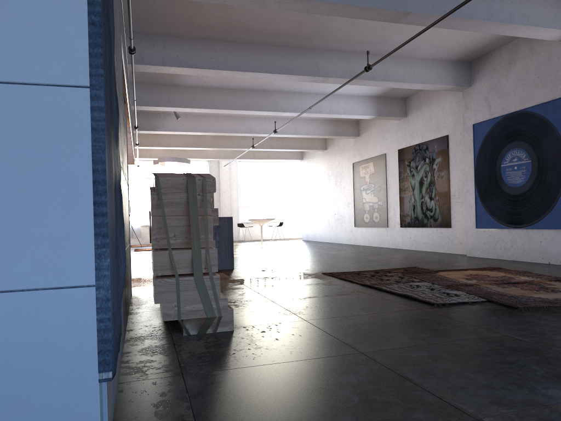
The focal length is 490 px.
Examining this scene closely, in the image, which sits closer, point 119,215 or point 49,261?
point 49,261

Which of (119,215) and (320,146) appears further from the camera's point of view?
(320,146)

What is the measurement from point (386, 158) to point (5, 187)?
12776mm

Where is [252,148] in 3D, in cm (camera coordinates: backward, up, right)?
(-1595, 239, -159)

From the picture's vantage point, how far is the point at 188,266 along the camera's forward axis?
3564mm

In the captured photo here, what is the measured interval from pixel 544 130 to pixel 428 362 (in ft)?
21.9

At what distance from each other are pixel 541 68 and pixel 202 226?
6.99 meters

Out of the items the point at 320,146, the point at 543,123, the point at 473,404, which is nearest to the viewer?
the point at 473,404

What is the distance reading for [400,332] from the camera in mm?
3581

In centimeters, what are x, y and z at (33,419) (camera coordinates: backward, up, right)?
(-165, -67, -91)

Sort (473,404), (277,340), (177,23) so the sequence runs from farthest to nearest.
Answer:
(177,23), (277,340), (473,404)

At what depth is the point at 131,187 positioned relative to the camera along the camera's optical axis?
21358mm

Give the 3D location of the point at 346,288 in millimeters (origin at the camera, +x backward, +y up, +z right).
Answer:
(-5983, -825, 560)

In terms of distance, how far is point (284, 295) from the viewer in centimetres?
556

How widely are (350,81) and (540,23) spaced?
3.02 m

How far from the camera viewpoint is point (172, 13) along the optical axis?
7.19 metres

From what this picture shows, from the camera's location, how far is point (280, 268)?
28.7 ft

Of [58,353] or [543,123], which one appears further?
[543,123]

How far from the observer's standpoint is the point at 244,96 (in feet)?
37.3

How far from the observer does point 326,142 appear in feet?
59.7

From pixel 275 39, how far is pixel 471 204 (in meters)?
5.10

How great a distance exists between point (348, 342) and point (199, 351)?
1.01 m

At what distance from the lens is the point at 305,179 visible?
20.6 metres
